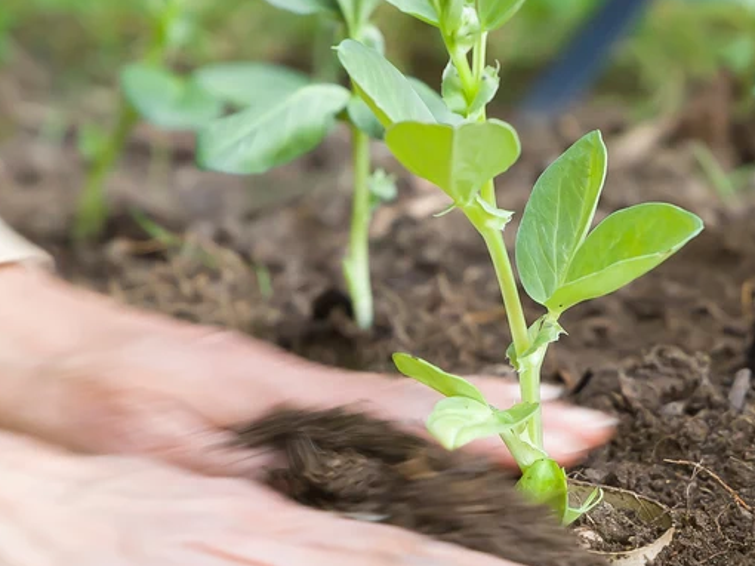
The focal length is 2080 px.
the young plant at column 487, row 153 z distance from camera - 19.0 inches
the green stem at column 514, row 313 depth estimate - 20.4 inches
